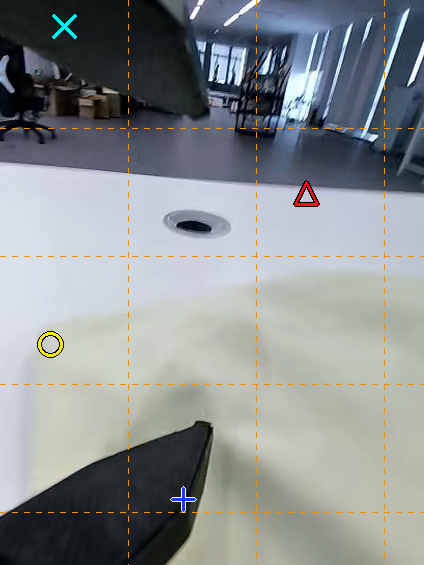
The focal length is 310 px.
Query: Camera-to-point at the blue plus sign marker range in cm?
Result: 6.2 cm.
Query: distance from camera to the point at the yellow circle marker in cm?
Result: 16.4 cm.
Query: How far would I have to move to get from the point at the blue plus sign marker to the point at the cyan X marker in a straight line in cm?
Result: 9.6 cm.
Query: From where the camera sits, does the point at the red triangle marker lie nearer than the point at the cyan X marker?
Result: No.
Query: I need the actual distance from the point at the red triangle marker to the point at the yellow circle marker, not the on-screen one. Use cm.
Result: 42.4 cm.
